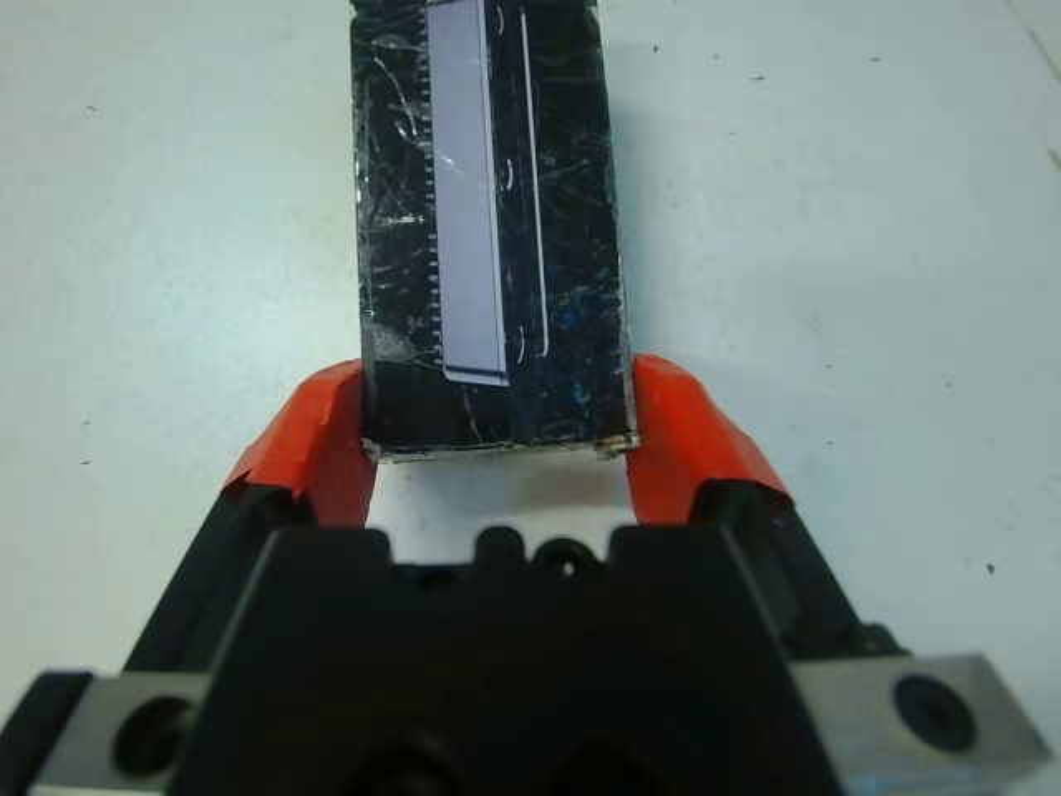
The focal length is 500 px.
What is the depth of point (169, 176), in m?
0.142
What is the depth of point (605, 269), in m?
0.098
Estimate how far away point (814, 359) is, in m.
0.124
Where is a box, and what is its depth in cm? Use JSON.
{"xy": [494, 347], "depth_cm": 9.7}
